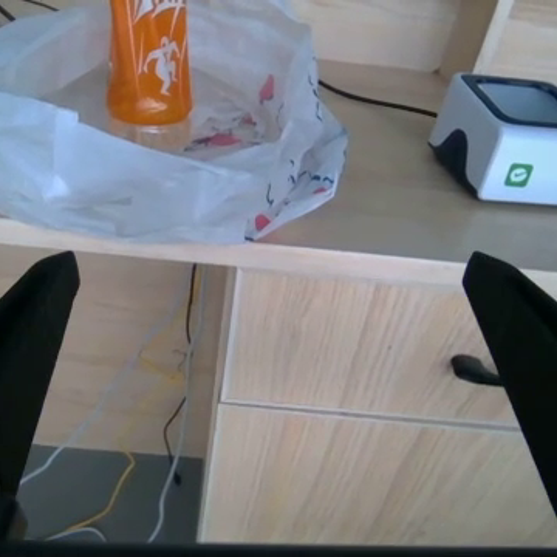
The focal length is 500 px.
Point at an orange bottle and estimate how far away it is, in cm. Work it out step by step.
Pixel: (150, 101)
Edge pixels: (112, 62), (187, 62)
Size in the image = 187 − 112 = 75 px
Physical size ≈ 5.7 cm
Distance = focal length × physical size / size in the image = 500 × 5.7 / 75 = 38.0 cm
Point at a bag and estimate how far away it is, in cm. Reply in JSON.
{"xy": [19, 147], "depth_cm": 19.9}
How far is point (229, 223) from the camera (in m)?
0.264
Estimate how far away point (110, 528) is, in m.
1.047
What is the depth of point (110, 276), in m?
0.866
